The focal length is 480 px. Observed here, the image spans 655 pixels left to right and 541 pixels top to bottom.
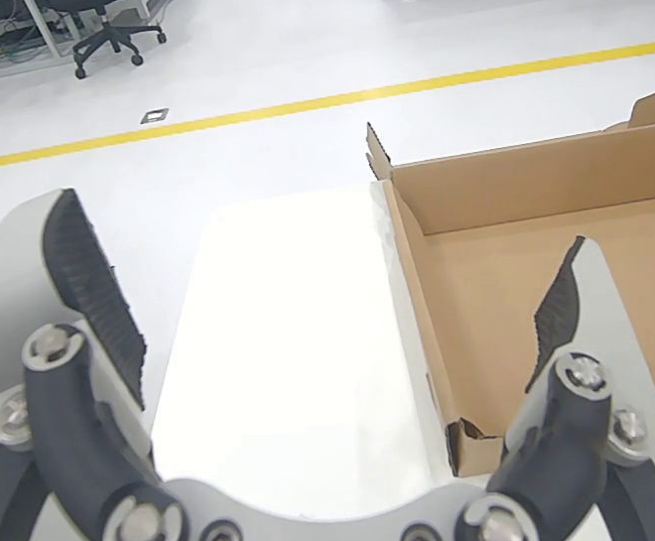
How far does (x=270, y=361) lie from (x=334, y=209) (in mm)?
179

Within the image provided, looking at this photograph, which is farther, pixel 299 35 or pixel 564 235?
pixel 299 35

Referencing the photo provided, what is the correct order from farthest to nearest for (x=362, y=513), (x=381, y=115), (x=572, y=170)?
(x=381, y=115) > (x=572, y=170) > (x=362, y=513)

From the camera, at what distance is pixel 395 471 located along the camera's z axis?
0.30 m

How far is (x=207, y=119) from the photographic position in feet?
6.85

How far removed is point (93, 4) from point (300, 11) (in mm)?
1239

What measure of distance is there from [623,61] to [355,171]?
1.28m

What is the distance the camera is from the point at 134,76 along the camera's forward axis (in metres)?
2.58

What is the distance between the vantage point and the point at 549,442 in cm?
7.6

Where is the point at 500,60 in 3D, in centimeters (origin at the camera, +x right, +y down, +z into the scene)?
(78.2, -94.2, 204.0)

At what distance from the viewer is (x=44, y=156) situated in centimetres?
207.6

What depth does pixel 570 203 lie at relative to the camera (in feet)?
1.35

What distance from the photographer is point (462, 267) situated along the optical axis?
1.286 ft

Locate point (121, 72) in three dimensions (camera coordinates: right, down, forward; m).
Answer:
(-1.223, -1.163, 2.658)

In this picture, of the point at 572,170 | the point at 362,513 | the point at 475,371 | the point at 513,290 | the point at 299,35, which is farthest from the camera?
the point at 299,35

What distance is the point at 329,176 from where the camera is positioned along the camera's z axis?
1.66 m

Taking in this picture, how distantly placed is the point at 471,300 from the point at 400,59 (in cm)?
211.4

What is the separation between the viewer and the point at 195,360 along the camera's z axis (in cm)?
37.5

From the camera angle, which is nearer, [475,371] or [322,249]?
[475,371]

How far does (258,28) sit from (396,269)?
285.3 centimetres

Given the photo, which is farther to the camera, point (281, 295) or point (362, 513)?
point (281, 295)

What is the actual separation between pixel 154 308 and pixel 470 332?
118.1cm

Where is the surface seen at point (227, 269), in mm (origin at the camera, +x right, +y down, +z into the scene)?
(-92, -1, 439)
